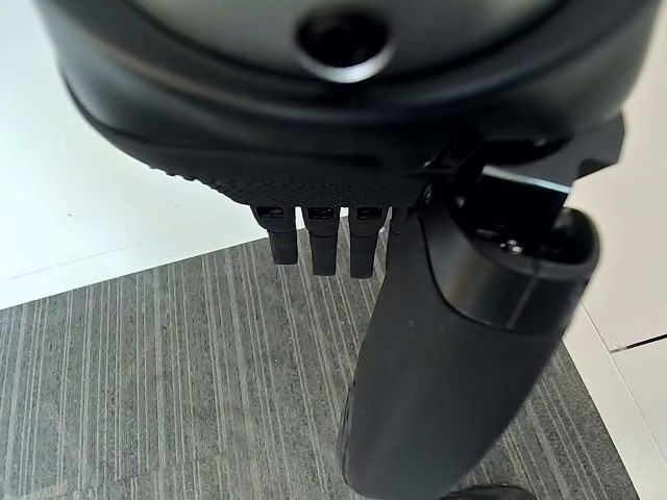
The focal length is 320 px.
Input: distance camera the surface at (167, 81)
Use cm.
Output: 4.7cm, roughly.
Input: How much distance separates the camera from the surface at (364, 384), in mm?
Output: The depth is 95mm.
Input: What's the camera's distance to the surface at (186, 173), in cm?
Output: Roughly 6.6cm.
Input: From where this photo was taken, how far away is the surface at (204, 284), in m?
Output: Maybe 0.683m.
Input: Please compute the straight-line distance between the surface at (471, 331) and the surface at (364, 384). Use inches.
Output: 1.7in
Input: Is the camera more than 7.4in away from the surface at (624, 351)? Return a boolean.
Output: True
